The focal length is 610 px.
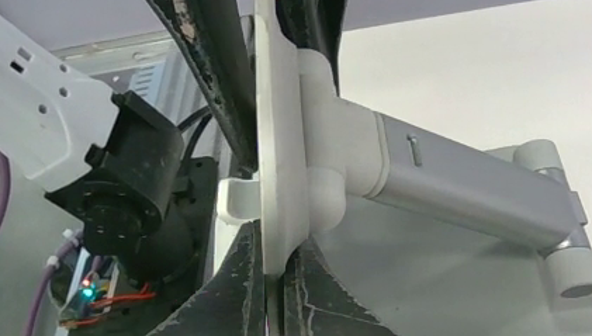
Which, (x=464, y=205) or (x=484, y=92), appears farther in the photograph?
(x=484, y=92)

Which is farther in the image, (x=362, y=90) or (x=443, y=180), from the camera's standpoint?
(x=362, y=90)

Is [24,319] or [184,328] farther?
[24,319]

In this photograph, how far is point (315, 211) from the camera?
0.123m

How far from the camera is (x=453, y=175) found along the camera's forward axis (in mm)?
140

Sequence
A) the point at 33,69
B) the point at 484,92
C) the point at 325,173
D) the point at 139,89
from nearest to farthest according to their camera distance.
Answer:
the point at 325,173, the point at 33,69, the point at 484,92, the point at 139,89

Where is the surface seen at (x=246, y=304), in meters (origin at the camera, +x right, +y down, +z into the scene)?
(-0.008, 0.021, 0.093)

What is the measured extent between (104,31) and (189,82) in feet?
0.503

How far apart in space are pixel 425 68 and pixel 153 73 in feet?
0.949

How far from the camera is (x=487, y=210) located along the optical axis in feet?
0.472

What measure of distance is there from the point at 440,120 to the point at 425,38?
0.111 metres

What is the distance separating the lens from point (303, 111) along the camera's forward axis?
5.10 inches

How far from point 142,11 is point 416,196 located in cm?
61.2

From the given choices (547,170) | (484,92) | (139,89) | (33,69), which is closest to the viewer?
(547,170)

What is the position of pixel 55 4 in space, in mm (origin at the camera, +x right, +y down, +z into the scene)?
(-273, -185, 681)

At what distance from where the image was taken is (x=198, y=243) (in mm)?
486

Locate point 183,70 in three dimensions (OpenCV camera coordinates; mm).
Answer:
(-120, -104, 647)

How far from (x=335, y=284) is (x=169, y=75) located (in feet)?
1.893

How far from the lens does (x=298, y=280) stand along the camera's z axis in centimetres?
10.4

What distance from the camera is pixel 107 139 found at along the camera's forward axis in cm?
37.0

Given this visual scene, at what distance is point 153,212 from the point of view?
0.389 meters

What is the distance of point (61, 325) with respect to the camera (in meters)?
0.464

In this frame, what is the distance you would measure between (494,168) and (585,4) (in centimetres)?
50.1
